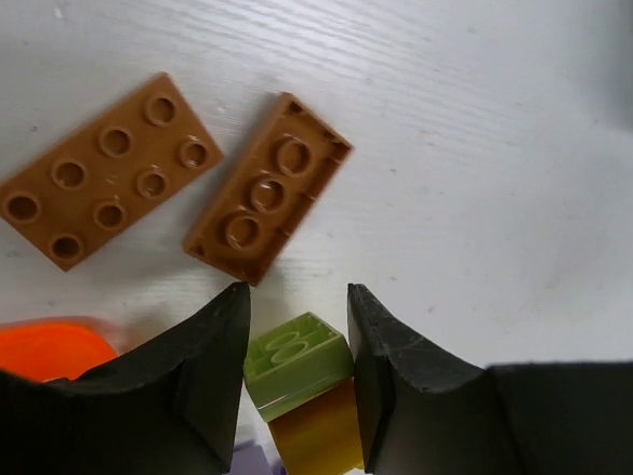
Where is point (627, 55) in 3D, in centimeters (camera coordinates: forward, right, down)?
(21.3, 15.6, -9.1)

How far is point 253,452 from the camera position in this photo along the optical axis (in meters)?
0.197

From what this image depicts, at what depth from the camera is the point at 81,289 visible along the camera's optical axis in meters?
0.145

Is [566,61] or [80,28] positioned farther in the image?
[566,61]

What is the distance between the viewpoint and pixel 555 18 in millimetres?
187

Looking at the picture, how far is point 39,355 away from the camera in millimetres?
141

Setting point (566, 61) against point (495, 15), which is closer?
point (495, 15)

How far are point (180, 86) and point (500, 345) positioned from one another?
0.232 meters

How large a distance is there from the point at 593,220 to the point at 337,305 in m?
0.172

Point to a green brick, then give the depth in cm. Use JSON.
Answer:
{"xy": [298, 361], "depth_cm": 12.3}

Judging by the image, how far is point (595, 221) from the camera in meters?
0.254

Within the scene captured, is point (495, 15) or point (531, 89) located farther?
point (531, 89)

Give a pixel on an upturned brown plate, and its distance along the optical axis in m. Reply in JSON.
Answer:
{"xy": [269, 188], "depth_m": 0.152}

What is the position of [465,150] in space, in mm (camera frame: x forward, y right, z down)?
(193, 68, -39)

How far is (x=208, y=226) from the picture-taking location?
0.148 metres

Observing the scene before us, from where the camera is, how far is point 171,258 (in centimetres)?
15.4

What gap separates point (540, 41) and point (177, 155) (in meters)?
0.165

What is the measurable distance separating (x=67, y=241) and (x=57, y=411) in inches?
4.00

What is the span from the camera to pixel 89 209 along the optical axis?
12.7 centimetres

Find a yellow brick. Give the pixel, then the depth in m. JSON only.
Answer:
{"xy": [316, 440], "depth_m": 0.121}
